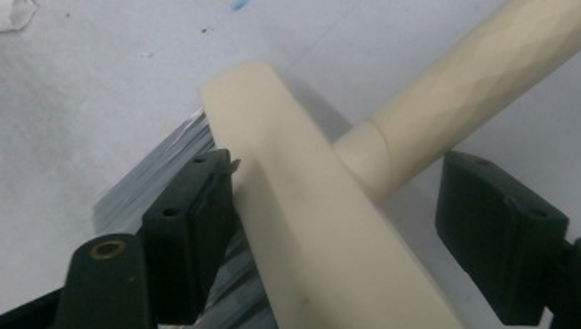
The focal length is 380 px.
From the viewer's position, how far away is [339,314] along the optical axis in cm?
6.8

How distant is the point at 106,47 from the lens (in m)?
0.197

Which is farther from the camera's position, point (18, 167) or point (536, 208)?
point (18, 167)

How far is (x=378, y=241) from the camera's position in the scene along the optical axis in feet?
0.249

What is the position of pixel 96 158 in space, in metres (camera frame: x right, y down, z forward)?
(-0.090, -0.003, 0.178)

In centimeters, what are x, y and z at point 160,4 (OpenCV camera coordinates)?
(-6.7, -8.3, 19.8)

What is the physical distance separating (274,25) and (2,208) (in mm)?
154

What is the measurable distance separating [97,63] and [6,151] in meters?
0.062

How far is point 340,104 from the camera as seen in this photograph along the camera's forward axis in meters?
0.159

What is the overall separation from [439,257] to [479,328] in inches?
1.02

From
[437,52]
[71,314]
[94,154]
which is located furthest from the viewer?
[94,154]

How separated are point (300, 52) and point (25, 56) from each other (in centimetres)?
15.1

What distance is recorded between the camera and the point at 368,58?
0.534 ft

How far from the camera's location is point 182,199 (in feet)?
0.246

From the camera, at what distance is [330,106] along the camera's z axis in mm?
160

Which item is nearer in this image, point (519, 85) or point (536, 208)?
point (536, 208)

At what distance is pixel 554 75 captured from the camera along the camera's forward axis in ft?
0.468
